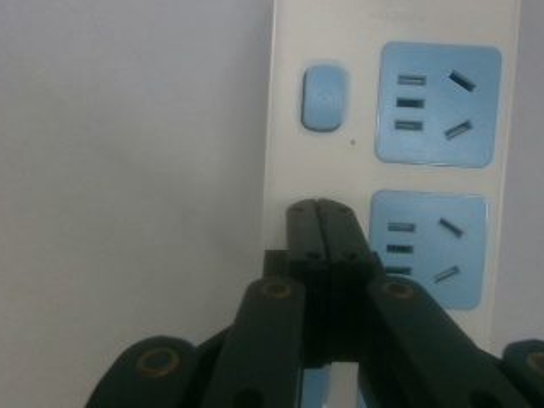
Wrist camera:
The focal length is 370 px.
In a 1x2 grid whose cells are indexed by decreasing x, which cell contains the blue socket, column 1 or column 0?
=> column 0
After spinning the image a full circle, would the blue socket lie left or right of centre?
=> right
Which is nearer to bumping into the bottom border of the picture: the blue socket or the power strip?
=> the blue socket
